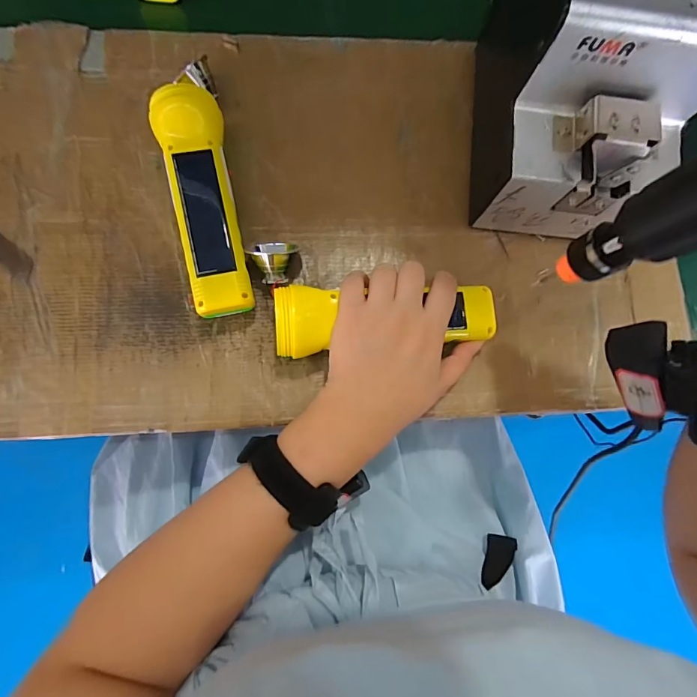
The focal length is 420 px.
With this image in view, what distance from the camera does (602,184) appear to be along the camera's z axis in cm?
28.8

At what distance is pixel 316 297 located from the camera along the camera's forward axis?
29.1 cm

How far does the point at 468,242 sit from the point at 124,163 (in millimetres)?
291

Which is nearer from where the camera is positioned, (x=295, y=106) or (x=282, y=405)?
(x=282, y=405)

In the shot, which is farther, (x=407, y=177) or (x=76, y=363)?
(x=407, y=177)

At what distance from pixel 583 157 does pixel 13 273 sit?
0.42 m

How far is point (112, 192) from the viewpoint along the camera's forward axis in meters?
0.34

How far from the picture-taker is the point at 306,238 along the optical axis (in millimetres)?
344

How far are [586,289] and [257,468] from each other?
0.30 meters

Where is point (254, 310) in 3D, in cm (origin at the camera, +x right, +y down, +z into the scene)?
(-7.4, -3.0, 33.1)

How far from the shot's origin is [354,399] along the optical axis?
0.881 feet

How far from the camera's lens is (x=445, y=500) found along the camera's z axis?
0.38 metres

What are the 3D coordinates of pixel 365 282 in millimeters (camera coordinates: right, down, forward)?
(12, -45, 289)

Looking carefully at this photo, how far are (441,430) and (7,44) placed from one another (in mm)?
503

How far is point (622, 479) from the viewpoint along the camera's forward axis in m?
0.43

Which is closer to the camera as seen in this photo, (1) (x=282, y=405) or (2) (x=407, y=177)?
(1) (x=282, y=405)

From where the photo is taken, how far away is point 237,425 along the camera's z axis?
319 millimetres

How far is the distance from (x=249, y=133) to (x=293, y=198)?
0.226 feet

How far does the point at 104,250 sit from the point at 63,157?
0.09 m

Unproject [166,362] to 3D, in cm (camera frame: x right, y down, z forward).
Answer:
(-13.9, 1.1, 31.9)

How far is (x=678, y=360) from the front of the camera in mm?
242
